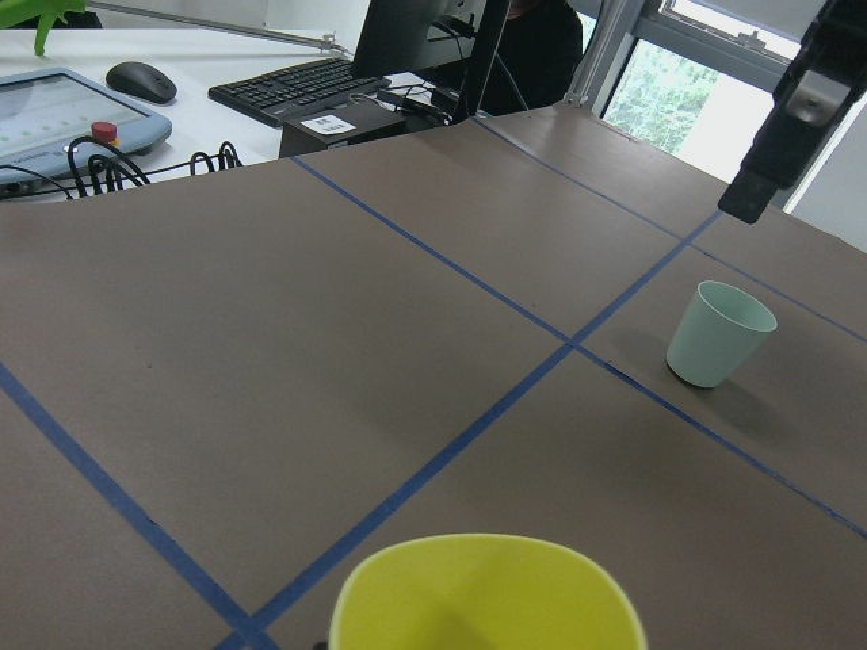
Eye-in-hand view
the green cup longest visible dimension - 4.1 inches
